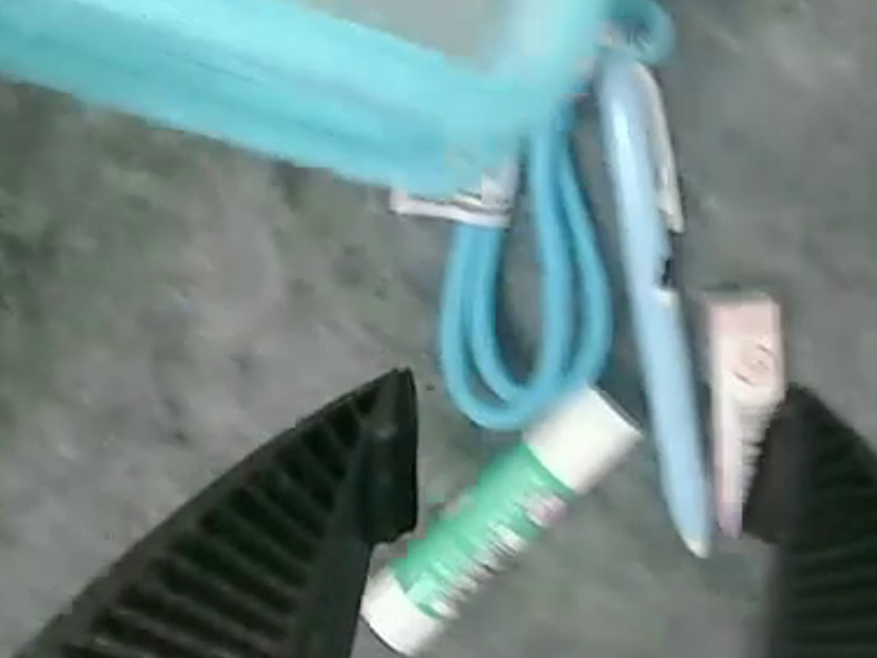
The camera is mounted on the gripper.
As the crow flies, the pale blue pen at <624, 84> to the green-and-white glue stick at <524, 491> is 10.1 centimetres.
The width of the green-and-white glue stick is 1.9 centimetres.
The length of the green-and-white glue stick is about 8.1 centimetres.
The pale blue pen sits 25.1 centimetres from the camera.
